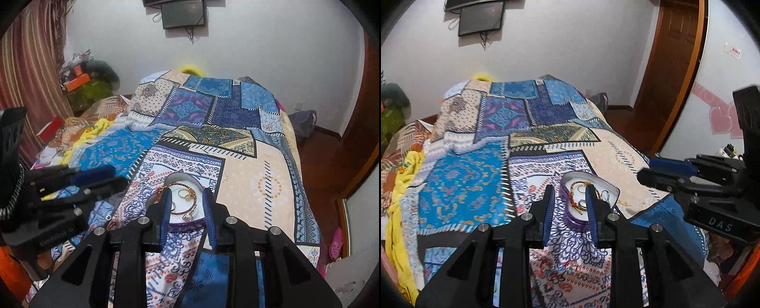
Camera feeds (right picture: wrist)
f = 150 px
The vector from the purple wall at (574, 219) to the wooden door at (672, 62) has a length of 201.3 cm.
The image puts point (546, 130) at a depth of 41.2 cm.
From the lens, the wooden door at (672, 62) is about 119.8 cm away.
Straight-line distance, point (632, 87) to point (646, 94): 25.7 cm.
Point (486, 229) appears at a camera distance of 6.1 cm.
